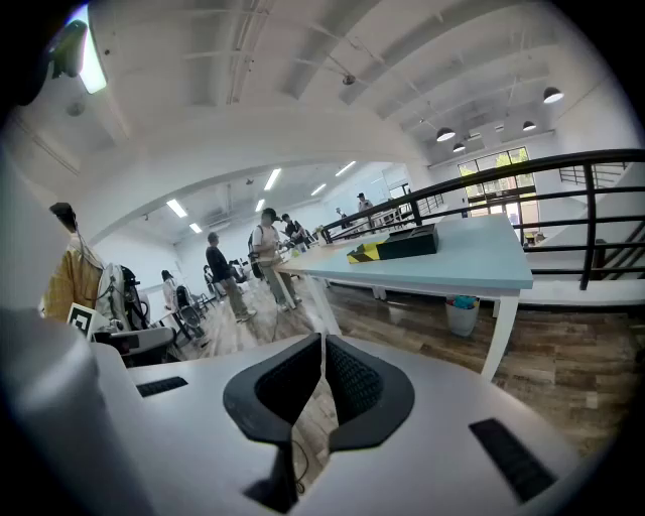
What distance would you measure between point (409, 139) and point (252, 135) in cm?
649.2

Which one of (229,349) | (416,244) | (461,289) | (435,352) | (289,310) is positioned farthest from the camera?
(289,310)

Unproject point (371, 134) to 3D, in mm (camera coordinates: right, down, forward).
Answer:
(1411, -3729, 3666)

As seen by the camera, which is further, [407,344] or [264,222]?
[264,222]

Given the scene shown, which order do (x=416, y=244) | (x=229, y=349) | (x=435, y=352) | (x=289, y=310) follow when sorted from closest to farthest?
(x=416, y=244) < (x=435, y=352) < (x=229, y=349) < (x=289, y=310)

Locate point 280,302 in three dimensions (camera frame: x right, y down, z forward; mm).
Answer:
(-735, 731, 2493)

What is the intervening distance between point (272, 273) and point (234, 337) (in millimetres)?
1271

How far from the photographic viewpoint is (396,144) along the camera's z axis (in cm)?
442.5

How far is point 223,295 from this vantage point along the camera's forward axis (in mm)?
5633

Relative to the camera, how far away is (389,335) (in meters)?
1.184

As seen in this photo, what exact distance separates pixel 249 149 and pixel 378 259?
2.531 meters

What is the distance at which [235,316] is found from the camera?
2.948 metres

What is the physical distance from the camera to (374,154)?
12.296 feet

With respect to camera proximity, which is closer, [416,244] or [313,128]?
[416,244]

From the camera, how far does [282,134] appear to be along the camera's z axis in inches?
87.70

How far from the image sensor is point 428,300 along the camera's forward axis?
135.1cm

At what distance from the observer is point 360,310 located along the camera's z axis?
1701mm

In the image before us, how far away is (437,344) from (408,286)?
839 mm

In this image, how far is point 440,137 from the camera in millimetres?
2883

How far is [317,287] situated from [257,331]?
5.303ft

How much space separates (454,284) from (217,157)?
2748mm

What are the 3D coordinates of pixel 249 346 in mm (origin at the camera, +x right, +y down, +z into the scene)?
(-1013, 1175, 1797)
